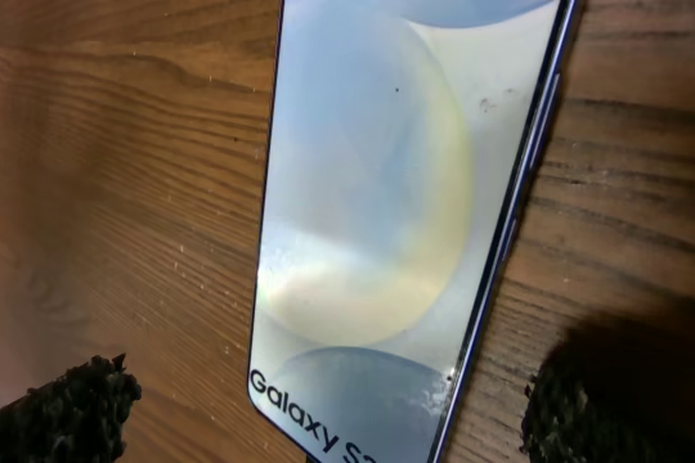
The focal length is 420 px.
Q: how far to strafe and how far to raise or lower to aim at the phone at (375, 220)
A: Right: 11 millimetres / up: 27 millimetres
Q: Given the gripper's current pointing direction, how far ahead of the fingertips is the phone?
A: 30 millimetres
